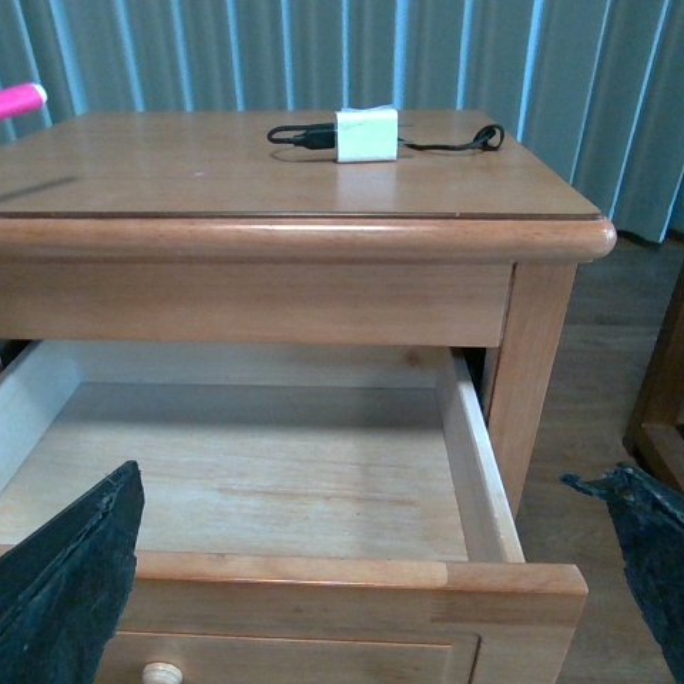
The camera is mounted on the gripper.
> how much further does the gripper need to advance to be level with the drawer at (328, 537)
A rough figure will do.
7 inches
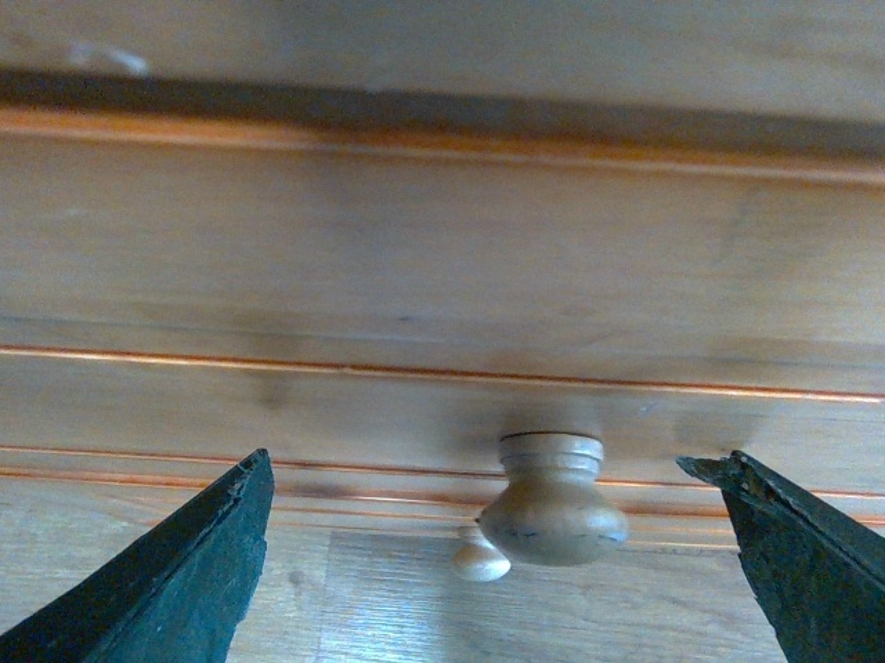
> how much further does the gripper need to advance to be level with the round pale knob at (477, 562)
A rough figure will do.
3 inches
